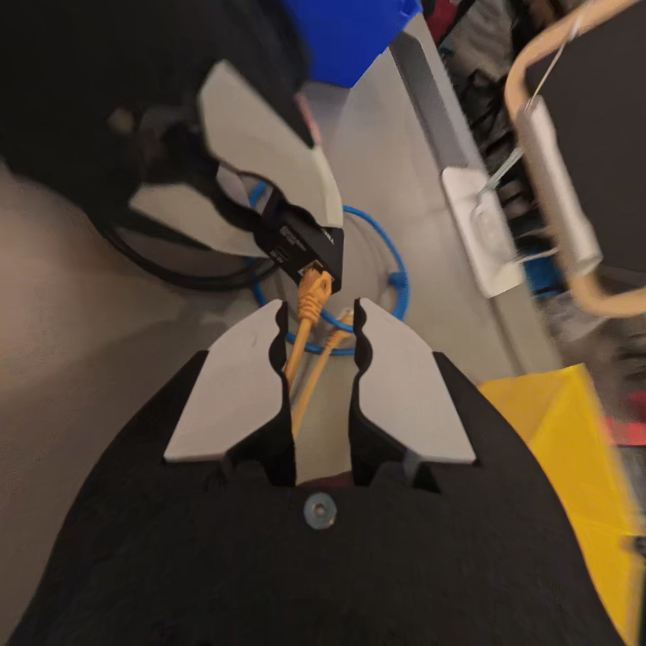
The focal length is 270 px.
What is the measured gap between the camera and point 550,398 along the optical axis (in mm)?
264

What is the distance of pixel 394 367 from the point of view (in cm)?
8.7

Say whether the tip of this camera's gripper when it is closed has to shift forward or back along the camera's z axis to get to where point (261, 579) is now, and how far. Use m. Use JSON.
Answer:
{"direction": "back", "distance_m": 0.102}

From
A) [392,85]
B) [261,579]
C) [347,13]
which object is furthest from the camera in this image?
[392,85]

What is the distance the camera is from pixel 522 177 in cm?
144.1

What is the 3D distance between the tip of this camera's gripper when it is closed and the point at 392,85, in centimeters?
46.5

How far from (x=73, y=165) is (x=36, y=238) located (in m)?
0.11

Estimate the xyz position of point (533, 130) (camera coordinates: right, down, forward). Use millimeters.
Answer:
(245, -225, 316)

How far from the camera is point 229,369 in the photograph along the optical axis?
0.09 meters

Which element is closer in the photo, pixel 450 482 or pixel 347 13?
pixel 450 482

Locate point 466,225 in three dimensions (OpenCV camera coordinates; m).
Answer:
(0.237, -0.161, 0.447)

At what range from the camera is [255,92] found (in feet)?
0.29

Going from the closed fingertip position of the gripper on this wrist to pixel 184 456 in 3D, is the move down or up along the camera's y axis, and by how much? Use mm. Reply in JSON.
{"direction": "down", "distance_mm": 40}

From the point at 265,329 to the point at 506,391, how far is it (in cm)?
33.6

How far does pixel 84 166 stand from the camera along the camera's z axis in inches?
3.66

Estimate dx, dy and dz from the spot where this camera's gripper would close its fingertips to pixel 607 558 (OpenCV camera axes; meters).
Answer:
(0.310, 0.266, 0.151)

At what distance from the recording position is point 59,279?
0.16 meters

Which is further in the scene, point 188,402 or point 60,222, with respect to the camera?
point 60,222

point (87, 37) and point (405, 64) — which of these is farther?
point (405, 64)

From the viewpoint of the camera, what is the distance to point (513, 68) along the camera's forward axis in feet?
1.08

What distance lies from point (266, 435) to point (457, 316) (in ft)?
1.25

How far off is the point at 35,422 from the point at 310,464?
174mm

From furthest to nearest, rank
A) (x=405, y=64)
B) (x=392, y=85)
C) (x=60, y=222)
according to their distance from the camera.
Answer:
(x=405, y=64) → (x=392, y=85) → (x=60, y=222)

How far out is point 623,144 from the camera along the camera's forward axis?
0.966ft

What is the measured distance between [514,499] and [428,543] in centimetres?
2.3

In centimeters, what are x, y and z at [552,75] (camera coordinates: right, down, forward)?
(26.2, -28.1, 30.8)

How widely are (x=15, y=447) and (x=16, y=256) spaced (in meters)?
0.10
